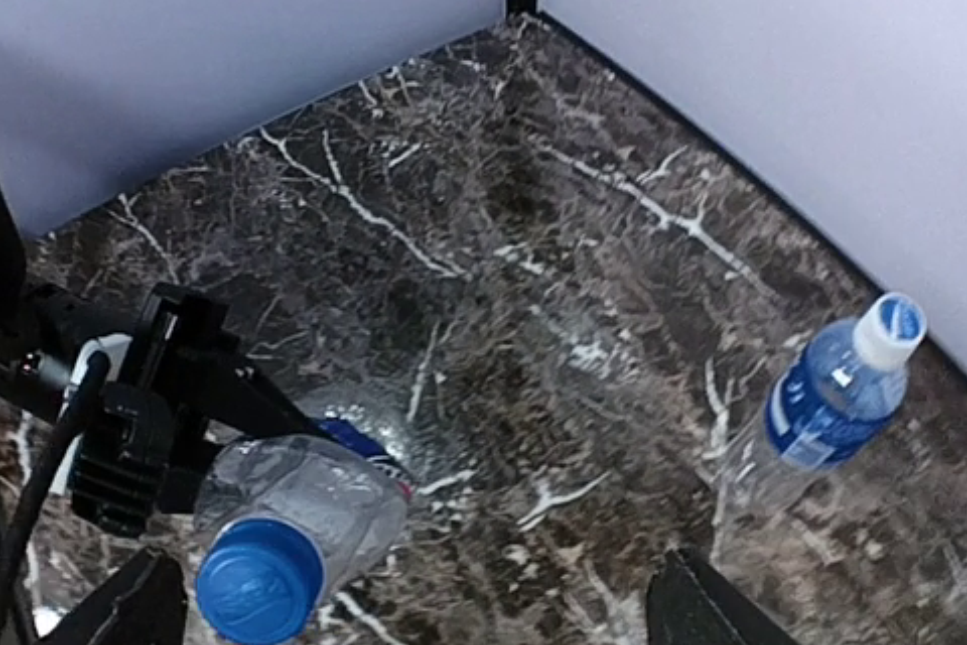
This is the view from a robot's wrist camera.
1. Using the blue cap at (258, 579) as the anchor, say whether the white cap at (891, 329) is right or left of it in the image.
Right
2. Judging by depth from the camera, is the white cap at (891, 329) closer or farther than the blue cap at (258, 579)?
Farther
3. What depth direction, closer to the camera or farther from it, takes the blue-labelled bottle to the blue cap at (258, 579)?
Closer
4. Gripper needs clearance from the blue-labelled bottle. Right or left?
Left
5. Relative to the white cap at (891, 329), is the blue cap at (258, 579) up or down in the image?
Down
